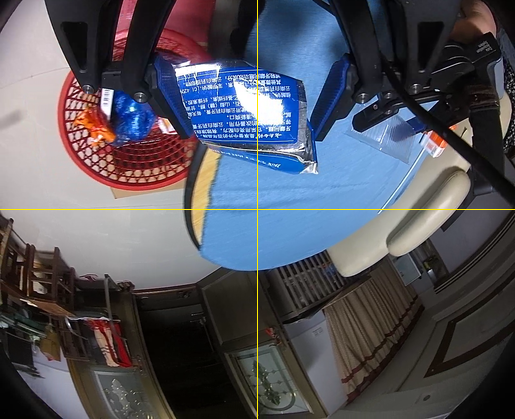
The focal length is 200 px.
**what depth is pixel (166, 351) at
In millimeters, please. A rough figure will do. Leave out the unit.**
2325

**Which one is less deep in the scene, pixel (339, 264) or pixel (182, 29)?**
pixel (182, 29)

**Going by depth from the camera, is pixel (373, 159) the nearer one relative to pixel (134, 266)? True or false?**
true

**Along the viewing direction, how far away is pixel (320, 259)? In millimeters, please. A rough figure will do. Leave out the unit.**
2400

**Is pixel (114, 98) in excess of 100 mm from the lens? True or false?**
true

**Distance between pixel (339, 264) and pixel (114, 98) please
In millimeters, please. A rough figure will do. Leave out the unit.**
1208

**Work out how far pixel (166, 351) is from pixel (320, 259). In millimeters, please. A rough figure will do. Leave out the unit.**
2985

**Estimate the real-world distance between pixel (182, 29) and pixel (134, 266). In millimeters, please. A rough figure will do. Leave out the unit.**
1884

